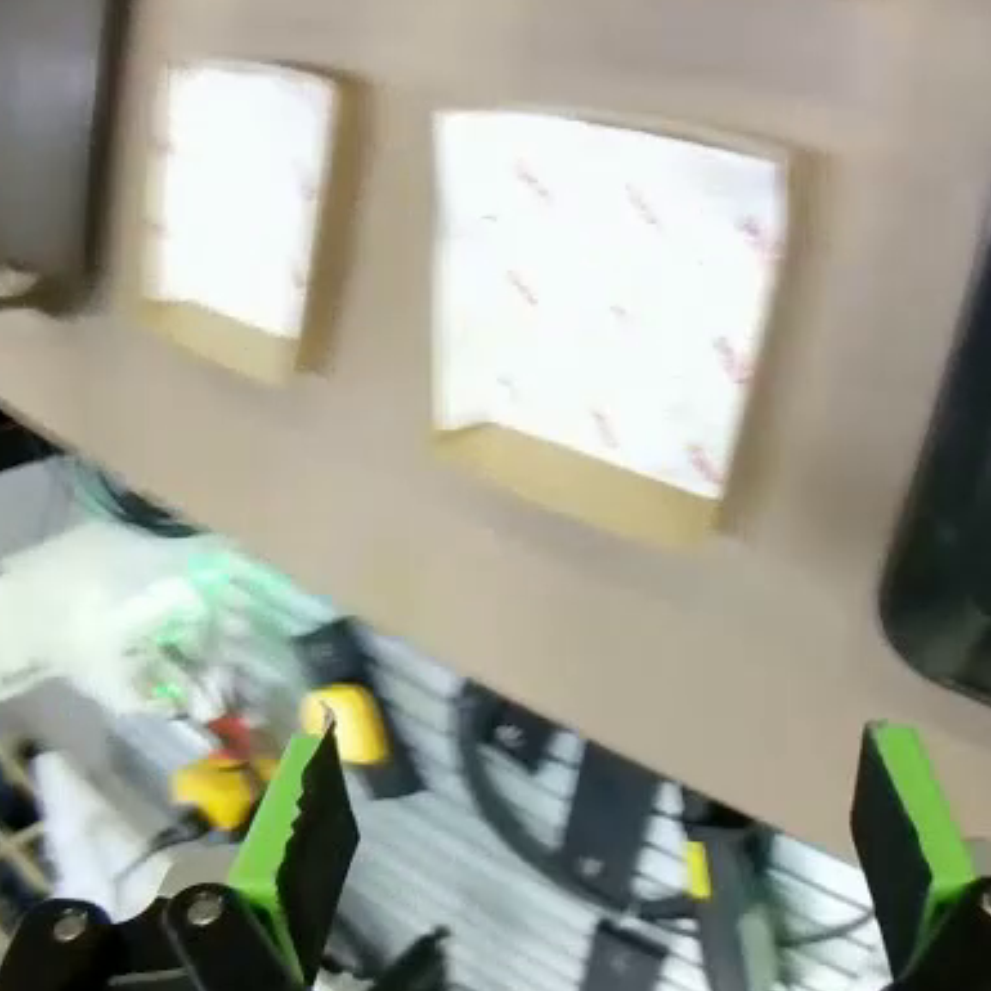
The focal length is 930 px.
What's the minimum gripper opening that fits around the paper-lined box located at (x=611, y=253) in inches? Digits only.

4.9

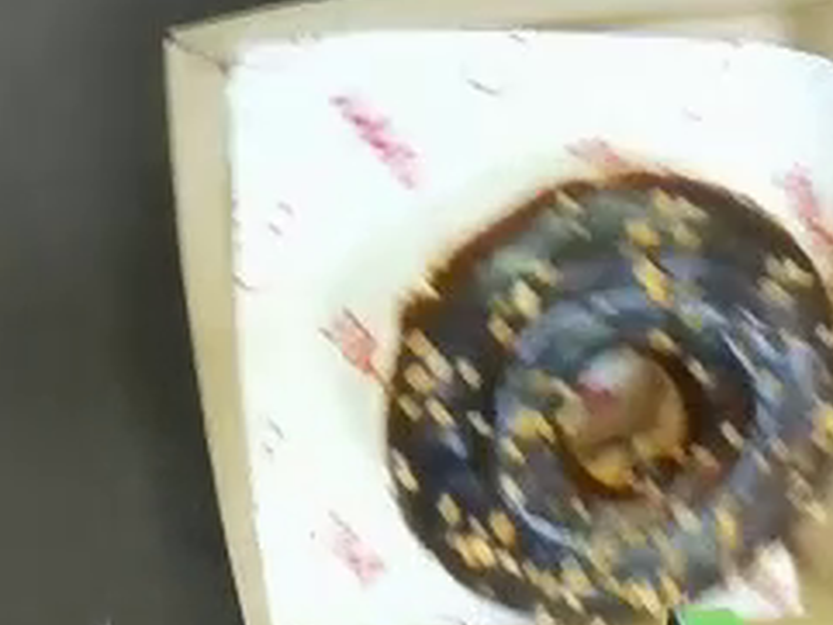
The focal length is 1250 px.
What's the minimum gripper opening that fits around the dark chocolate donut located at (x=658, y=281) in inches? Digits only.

3.5

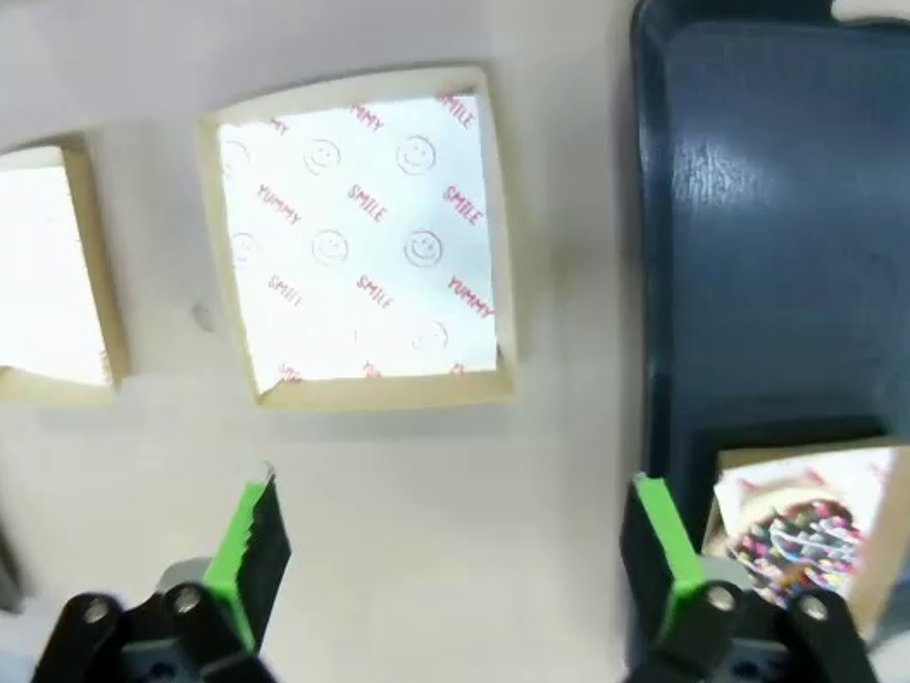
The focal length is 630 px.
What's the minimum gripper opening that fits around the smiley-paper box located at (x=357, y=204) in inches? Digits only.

5.3

